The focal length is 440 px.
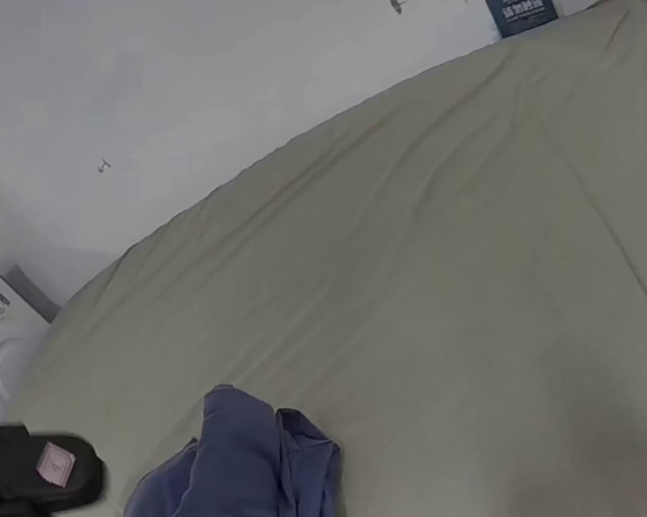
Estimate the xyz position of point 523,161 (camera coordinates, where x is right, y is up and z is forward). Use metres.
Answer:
(0.217, 0.117, 0.459)

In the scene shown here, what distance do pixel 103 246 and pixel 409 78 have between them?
115.7cm

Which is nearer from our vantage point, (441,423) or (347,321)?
(441,423)

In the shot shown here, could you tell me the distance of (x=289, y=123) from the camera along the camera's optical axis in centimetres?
126.2

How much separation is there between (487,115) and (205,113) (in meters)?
0.91

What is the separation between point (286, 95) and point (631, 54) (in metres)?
0.90

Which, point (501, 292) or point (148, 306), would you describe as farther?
point (148, 306)

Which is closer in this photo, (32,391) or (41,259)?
(32,391)

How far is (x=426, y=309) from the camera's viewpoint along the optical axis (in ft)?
1.21

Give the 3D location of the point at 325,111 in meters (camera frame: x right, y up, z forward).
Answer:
(-0.007, 0.420, 1.236)

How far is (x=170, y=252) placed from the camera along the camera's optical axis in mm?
988

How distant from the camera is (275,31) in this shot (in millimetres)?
1129

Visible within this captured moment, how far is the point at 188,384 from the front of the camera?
50.3 cm

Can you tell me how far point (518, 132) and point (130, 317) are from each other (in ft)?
2.42

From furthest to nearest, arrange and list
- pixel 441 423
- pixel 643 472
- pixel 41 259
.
pixel 41 259 → pixel 441 423 → pixel 643 472

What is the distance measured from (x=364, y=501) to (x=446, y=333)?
5.69 inches

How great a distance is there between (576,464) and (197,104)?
4.252 ft

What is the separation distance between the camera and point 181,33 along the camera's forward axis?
1.14 metres

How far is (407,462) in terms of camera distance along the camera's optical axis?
26.7 cm

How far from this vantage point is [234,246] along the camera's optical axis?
29.08 inches

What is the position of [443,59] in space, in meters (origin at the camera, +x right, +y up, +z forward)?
(0.301, 0.561, 1.132)

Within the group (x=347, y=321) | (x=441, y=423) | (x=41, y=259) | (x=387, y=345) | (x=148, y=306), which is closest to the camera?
(x=441, y=423)

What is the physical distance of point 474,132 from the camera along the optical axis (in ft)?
1.87
